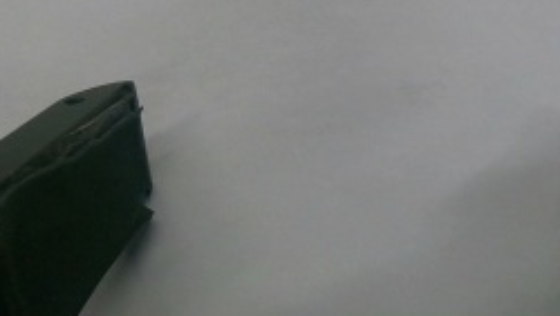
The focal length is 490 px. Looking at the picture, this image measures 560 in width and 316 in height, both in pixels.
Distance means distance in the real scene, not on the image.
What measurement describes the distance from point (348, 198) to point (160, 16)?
0.07m

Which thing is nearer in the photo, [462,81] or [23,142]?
[23,142]

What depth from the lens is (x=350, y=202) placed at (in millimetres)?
125

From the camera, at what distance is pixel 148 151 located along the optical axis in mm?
133

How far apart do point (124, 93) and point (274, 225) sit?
0.171 ft

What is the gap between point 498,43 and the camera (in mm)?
126

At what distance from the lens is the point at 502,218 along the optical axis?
0.390ft

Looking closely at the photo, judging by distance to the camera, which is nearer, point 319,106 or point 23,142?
point 23,142

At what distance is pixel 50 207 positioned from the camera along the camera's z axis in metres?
0.07

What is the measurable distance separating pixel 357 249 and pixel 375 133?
30 mm

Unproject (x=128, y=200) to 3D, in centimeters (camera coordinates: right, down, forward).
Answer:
(-2.7, 0.7, 9.3)

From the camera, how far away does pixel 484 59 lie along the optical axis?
0.13m

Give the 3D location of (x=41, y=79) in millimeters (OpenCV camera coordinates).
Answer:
(-64, -22, 141)

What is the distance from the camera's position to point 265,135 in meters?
0.13

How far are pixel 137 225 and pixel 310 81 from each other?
0.06m

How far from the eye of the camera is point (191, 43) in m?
0.14

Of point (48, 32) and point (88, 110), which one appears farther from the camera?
point (48, 32)

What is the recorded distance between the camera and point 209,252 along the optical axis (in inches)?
5.02

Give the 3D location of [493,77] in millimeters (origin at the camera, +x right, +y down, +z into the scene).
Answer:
(58, -22, 124)

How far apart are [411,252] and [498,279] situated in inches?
0.89

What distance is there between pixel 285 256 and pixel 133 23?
3.03 inches
